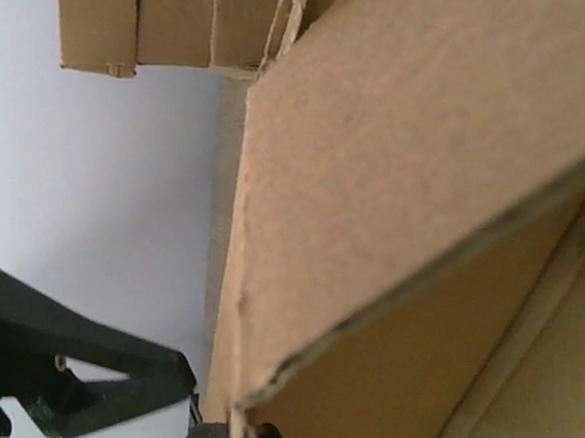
- what's the gap in depth from the surface at (22, 338) to the surface at (97, 62)
a. 5.8 centimetres
b. 22.0 centimetres
c. 11.2 centimetres
- b. 22.0 centimetres
- in the picture how much farther away the surface at (176, 341) is than the surface at (215, 278)
a. 9.2 centimetres
b. 4.6 centimetres
c. 13.0 centimetres
d. 6.5 centimetres
- a. 9.2 centimetres
- From the camera's point of view, which is nearer: the surface at (145, 80) or the surface at (203, 46)?
a. the surface at (203, 46)
b. the surface at (145, 80)
- a. the surface at (203, 46)
- From this vantage point, how far off is the surface at (179, 48)?
a. 39.9 centimetres
b. 73.1 centimetres
- a. 39.9 centimetres
- So how far is the surface at (179, 48) from the surface at (176, 341)?
a. 125.5 centimetres
b. 70.7 centimetres
c. 39.9 centimetres
d. 222.5 centimetres
- c. 39.9 centimetres
- If you measured straight from the surface at (145, 80) to the surface at (22, 338) with a ruler, what would you get?
a. 52.2 centimetres
b. 135.8 centimetres
c. 84.2 centimetres
- a. 52.2 centimetres
